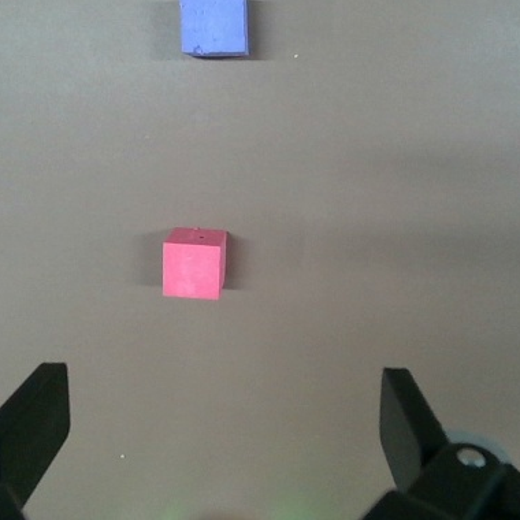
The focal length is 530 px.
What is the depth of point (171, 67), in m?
0.570
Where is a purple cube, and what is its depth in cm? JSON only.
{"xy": [214, 22], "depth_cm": 50.5}
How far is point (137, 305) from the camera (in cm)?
62.4
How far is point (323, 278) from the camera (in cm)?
60.9
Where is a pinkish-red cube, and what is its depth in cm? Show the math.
Pixel: (193, 263)
Edges: (192, 297), (196, 229)
Span in pixels = sqrt((196 - 192)^2 + (297 - 229)^2) = 68 px
True span: about 7.5 cm
Depth = focal length * true span / span in pixels = 530 * 7.5 / 68 = 58.5 cm
